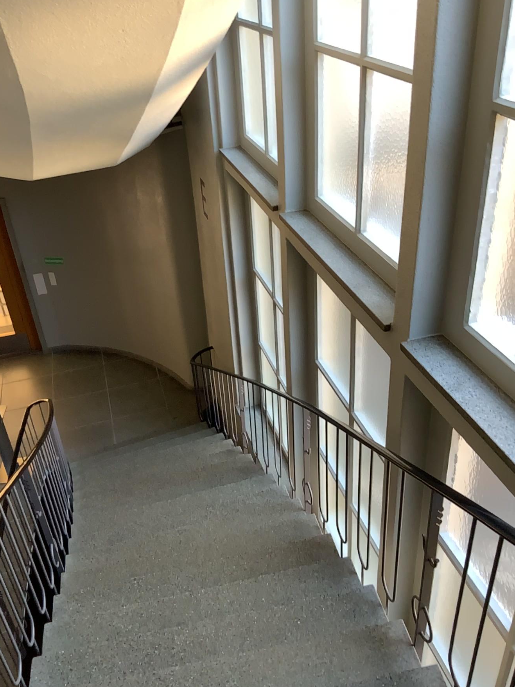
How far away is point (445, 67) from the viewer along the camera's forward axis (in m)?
2.12

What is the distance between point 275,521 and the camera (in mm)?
4203

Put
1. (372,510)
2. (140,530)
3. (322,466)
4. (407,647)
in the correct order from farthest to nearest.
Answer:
1. (140,530)
2. (322,466)
3. (372,510)
4. (407,647)

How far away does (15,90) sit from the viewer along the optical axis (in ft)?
11.0

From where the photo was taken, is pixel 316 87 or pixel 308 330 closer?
pixel 316 87

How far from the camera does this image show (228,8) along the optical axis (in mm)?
3114

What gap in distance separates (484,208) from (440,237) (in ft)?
0.75

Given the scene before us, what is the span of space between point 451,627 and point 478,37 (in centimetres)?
201

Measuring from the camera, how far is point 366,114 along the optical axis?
3.01 meters

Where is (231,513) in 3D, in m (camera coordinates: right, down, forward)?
(-0.18, 1.20, 4.46)

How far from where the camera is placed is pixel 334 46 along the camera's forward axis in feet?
10.4

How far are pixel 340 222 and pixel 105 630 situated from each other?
245 cm

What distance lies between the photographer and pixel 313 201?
154 inches

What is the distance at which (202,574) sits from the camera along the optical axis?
3538 millimetres

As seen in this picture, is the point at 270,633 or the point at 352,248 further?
the point at 352,248

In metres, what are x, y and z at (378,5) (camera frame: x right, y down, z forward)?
(0.53, -1.49, 2.71)

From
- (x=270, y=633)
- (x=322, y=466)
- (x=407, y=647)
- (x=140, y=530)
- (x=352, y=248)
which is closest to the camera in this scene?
(x=407, y=647)

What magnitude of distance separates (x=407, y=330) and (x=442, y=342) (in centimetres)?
16

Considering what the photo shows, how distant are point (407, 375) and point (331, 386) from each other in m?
1.49

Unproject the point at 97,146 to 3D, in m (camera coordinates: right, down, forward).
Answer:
(-1.24, -1.52, 4.79)

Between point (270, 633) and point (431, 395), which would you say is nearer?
point (431, 395)

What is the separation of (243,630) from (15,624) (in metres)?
1.00

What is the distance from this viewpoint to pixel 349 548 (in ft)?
11.2
